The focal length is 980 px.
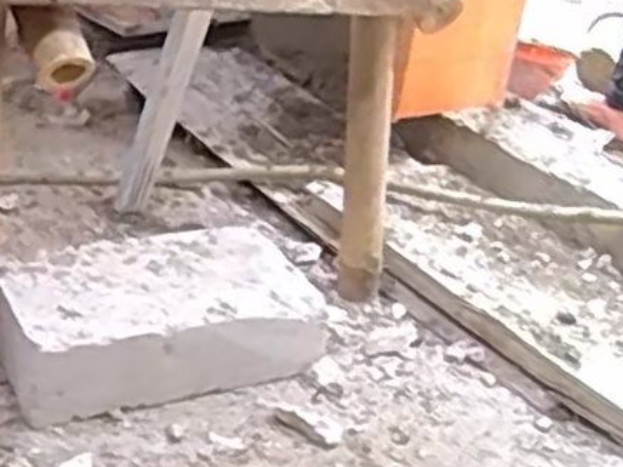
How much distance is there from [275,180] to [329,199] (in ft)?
0.374

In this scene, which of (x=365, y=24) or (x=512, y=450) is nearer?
(x=512, y=450)

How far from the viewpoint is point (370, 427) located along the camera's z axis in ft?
3.486

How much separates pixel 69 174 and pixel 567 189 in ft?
2.507

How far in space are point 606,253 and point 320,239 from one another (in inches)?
16.50

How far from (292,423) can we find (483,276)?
0.402 m

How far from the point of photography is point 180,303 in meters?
1.060

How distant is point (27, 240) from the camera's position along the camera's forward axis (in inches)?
54.04

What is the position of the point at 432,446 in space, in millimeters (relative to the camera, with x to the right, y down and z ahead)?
(129, 227, 1044)

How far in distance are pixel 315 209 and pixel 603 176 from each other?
18.62 inches

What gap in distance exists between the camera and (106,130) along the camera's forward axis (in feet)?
5.928

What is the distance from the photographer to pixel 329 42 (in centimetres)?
189.9

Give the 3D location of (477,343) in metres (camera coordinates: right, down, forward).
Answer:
(0.211, 0.139, 1.238)

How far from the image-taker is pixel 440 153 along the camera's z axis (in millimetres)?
1659

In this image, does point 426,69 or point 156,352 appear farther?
point 426,69

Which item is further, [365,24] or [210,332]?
[365,24]

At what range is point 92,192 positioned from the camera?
1.491m

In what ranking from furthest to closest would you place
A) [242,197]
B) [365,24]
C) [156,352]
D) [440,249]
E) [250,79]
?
[250,79]
[242,197]
[440,249]
[365,24]
[156,352]

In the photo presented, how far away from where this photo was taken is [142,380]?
1.023 meters

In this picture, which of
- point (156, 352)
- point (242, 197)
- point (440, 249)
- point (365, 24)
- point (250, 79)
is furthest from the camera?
point (250, 79)

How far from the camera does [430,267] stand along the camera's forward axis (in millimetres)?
1308

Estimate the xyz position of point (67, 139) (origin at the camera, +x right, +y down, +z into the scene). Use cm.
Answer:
(-41.8, -16.2, 169.6)

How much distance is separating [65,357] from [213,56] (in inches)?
42.86
